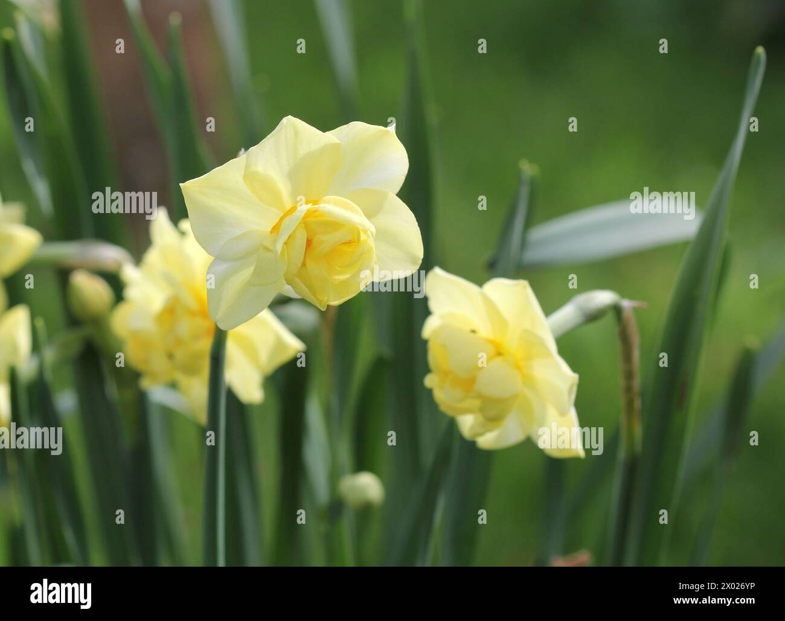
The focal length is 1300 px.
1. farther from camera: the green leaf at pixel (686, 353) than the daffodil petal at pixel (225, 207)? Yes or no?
yes
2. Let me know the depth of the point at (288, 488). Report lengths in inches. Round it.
About 17 inches from the camera.
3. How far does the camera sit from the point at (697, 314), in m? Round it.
Depth: 0.38 meters.
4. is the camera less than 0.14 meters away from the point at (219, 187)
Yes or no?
no
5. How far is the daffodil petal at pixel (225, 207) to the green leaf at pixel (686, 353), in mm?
Straight line: 149 millimeters.
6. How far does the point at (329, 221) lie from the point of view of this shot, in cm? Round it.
Roughly 31 centimeters from the viewpoint.
